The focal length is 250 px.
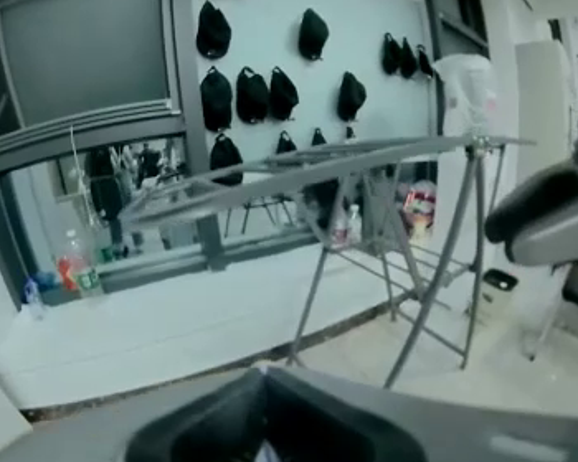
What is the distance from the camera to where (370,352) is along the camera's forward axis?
104.7 centimetres

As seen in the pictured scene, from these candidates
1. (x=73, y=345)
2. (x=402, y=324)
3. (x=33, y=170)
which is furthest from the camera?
(x=402, y=324)

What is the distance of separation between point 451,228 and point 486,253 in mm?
959

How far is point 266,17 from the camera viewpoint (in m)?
0.983

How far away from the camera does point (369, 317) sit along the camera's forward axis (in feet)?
4.075

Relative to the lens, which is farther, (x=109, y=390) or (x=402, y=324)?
(x=402, y=324)

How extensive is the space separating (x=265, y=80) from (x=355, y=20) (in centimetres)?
73.6

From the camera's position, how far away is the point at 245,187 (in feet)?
0.834

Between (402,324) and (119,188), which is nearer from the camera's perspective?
(119,188)

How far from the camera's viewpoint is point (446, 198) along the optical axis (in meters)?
1.219

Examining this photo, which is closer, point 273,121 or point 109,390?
point 109,390

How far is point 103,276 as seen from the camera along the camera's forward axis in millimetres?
925

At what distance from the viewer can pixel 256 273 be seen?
1063mm

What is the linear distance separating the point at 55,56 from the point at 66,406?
4.759ft

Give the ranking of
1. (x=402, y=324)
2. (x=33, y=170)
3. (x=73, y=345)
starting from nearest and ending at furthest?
1. (x=73, y=345)
2. (x=33, y=170)
3. (x=402, y=324)

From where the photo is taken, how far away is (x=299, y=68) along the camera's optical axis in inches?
44.20

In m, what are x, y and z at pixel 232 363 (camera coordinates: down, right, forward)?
(0.535, -0.219, 0.905)

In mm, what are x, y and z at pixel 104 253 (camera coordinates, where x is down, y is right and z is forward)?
(101, -870, 993)

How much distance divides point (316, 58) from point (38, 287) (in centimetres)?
170.0

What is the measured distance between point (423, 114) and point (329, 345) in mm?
1637

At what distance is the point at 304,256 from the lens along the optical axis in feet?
3.893

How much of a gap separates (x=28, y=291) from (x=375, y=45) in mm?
2188

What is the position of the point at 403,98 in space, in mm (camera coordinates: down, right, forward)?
(-864, 761, 1489)
